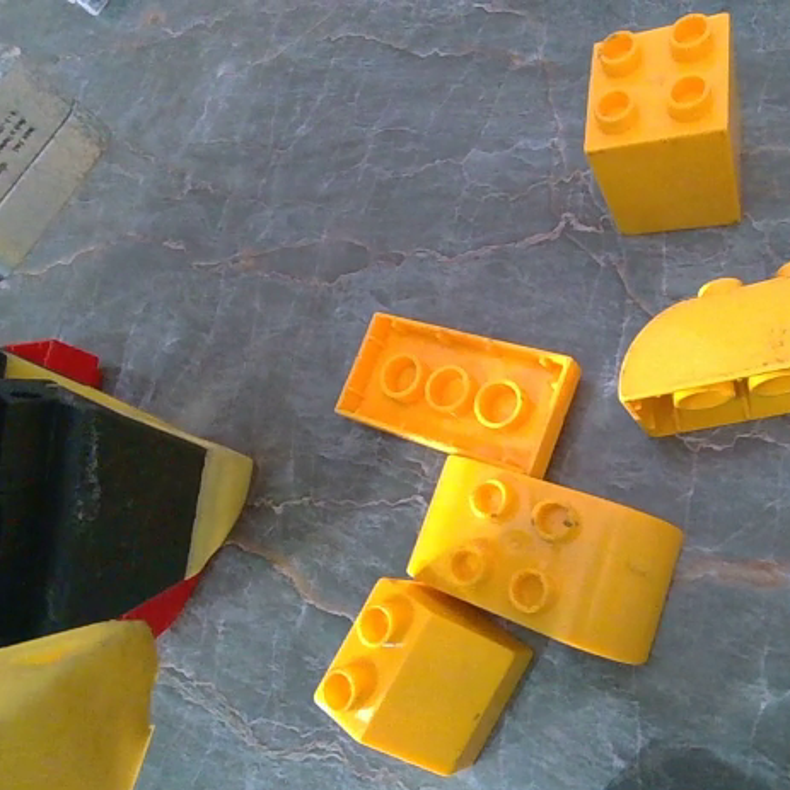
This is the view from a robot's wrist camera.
Compute the x-y correction (tool frame, no approach) needed to point the gripper at the yellow brick @ (664, 120). Measure in centimetres.
=> Needs 3.8 centimeters to the right and 6.5 centimeters up to point at the yellow brick @ (664, 120).
In the approach direction, what's the distance between the fingertips and the yellow brick @ (664, 120), in centimetres?
=> 9.0 centimeters in the pointing direction.
